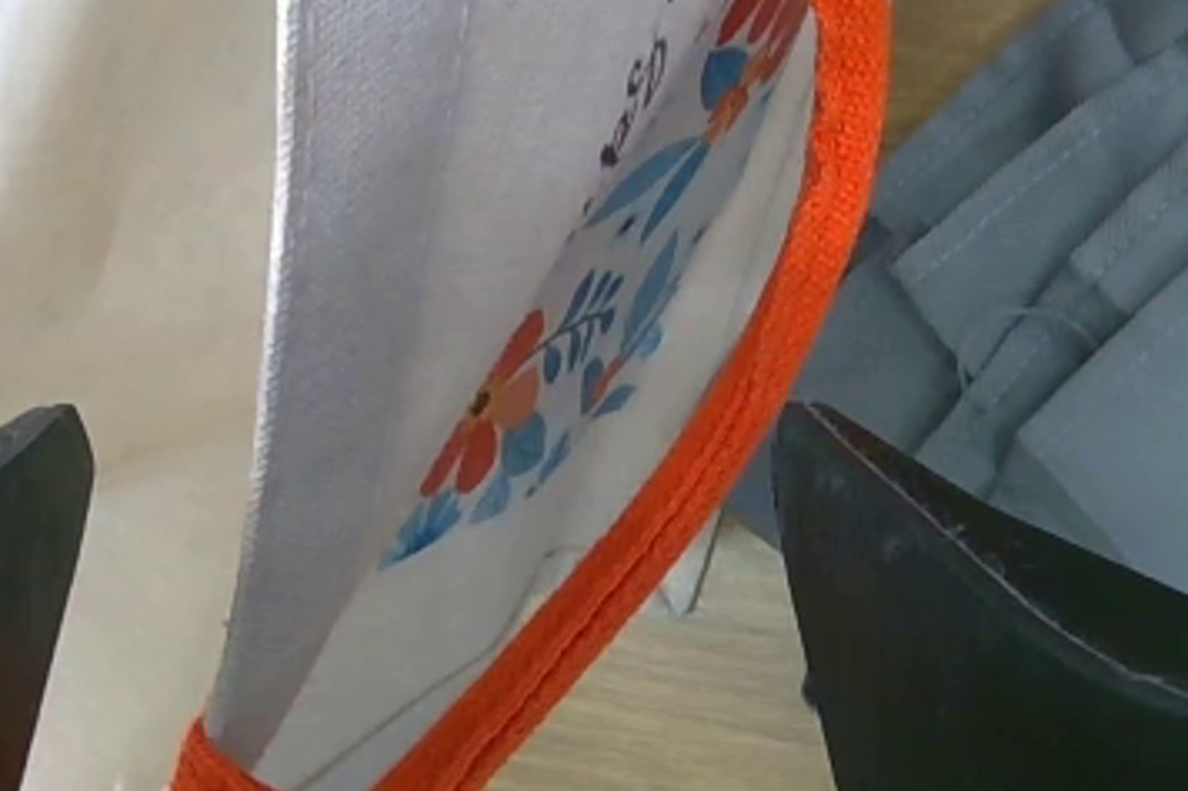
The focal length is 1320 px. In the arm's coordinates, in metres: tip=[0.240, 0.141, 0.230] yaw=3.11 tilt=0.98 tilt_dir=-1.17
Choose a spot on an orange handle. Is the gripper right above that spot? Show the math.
Orange handle: at (832, 91)
Spot straight below the gripper: (422, 437)
Gap right in the image: about 0.017 m
Gap up in the image: about 0.048 m
Image right, in the arm's axes = (cos(yaw), sin(yaw)) = (cos(3.11), sin(3.11)) = (-1.000, 0.032)
Image up, in the arm's axes = (-sin(yaw), cos(yaw)) = (-0.032, -1.000)
Move = gap right * image right + gap up * image up = 0.017 * (-1.000, 0.032) + 0.048 * (-0.032, -1.000) = (-0.019, -0.047) m
Target = tip + move = (0.240, 0.141) + (-0.019, -0.047) = (0.221, 0.094) m
Distance to move = sqrt((-0.019)^2 + (-0.047)^2) = 0.051 m
Lined up (within 0.02 m)? 0.051 >= 0.02, so no
